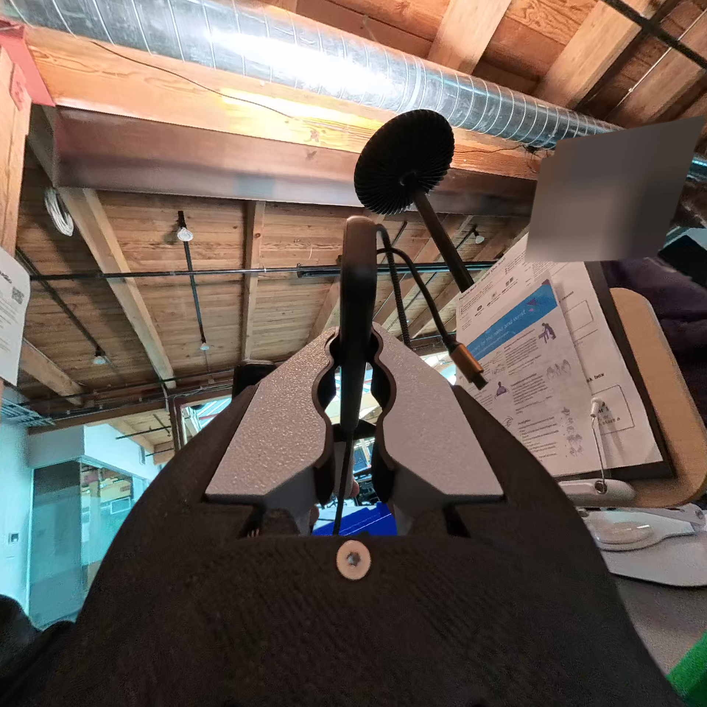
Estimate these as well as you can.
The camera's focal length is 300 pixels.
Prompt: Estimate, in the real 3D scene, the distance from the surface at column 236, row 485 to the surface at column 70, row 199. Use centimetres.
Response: 294.0

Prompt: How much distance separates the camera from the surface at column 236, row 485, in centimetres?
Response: 6.5

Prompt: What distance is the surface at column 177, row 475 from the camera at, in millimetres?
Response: 67

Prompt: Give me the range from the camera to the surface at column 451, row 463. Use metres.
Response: 0.070

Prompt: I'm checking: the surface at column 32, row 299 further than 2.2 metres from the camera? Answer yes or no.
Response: yes

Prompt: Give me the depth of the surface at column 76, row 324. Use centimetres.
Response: 345.5

